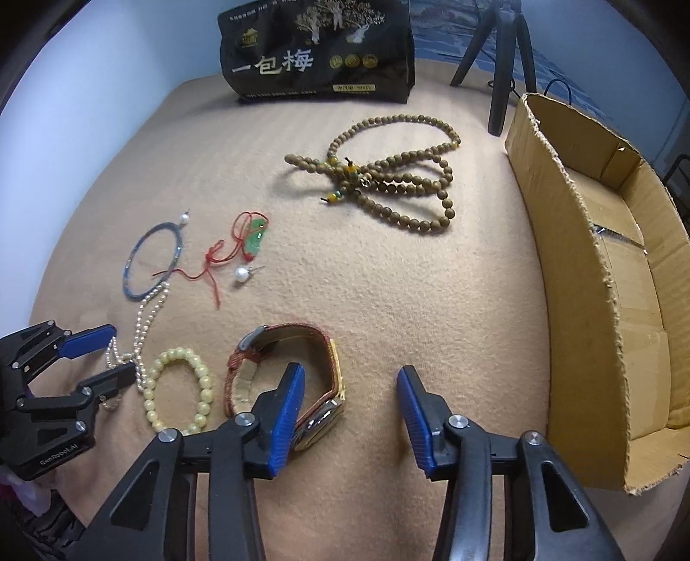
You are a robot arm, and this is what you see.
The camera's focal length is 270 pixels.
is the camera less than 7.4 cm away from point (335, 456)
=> No
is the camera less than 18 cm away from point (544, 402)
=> Yes
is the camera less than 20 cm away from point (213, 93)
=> No
